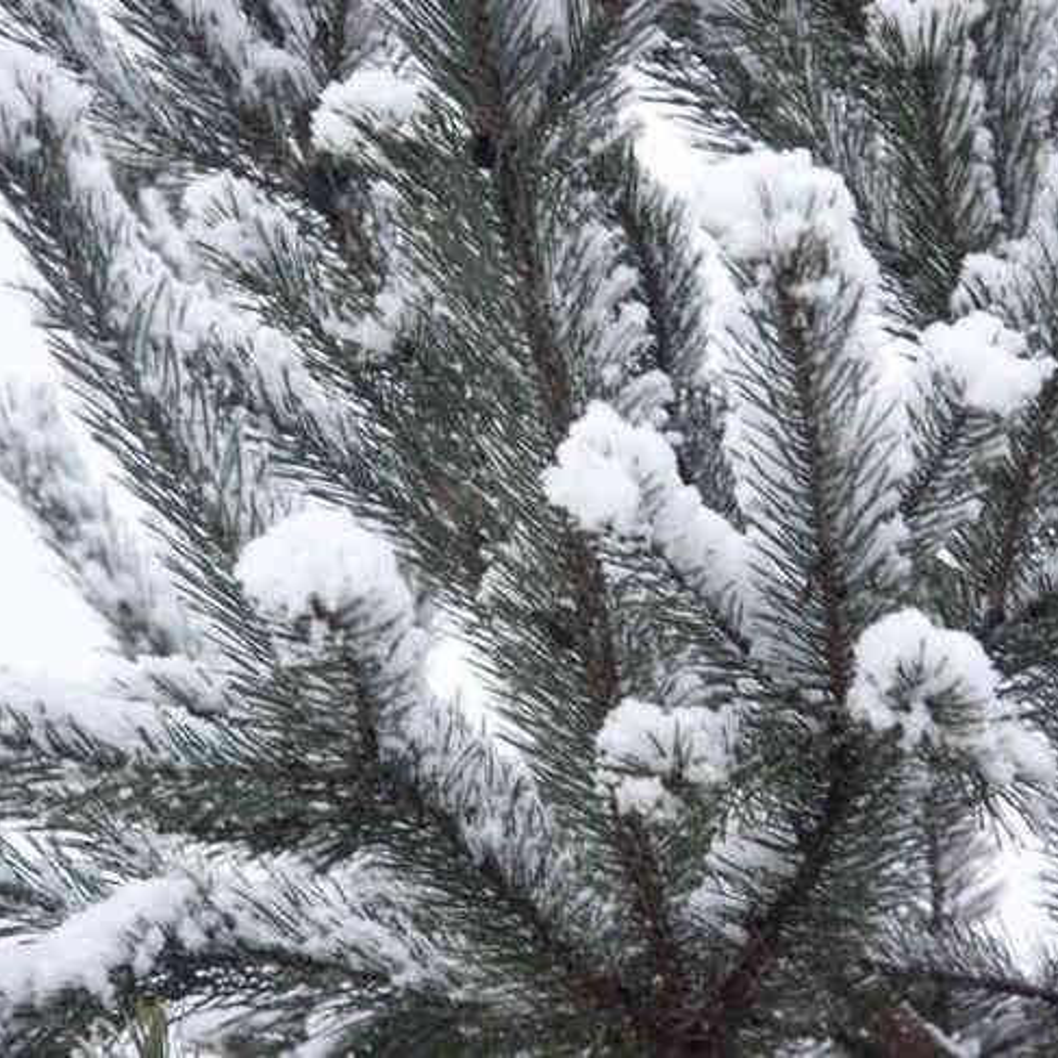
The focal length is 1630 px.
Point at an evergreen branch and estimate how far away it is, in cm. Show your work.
Location: (674, 324)
Edge pixels: (631, 150), (735, 524)
Apparent span = √((735 - 631)² + (524 - 150)²) = 388 px
Physical span ≈ 24.2 cm
Distance = focal length × physical span / apparent span = 1630 × 24.2 / 388 = 101.7 cm
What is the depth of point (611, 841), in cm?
84.0
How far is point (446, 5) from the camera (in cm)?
80.1
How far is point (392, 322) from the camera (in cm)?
96.1
